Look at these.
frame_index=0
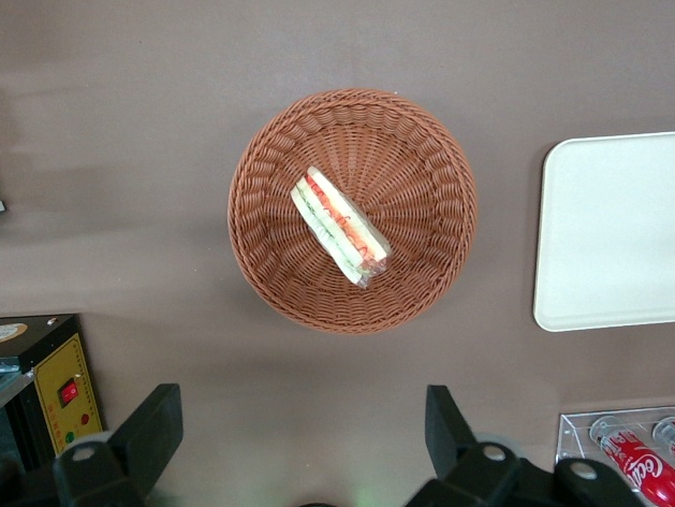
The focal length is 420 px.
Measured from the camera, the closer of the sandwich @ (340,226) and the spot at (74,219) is the sandwich @ (340,226).
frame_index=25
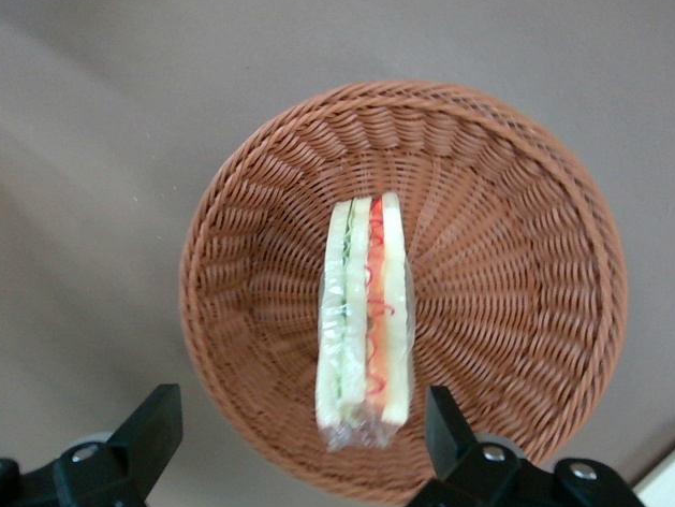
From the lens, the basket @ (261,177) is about 11.2 inches away.
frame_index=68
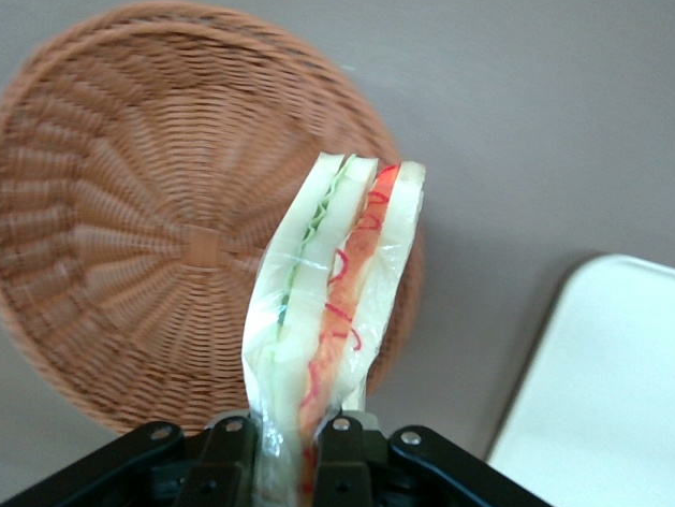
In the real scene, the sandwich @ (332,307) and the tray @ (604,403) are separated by 11.2 inches, point to point.
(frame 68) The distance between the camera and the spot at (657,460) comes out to 12.5 inches.
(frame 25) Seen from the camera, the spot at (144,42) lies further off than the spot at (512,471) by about 8.8 inches.
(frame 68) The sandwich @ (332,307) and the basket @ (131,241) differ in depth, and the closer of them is the sandwich.
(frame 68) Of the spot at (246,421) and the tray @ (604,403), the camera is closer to the spot at (246,421).
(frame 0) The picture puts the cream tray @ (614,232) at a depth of 22.1 inches.
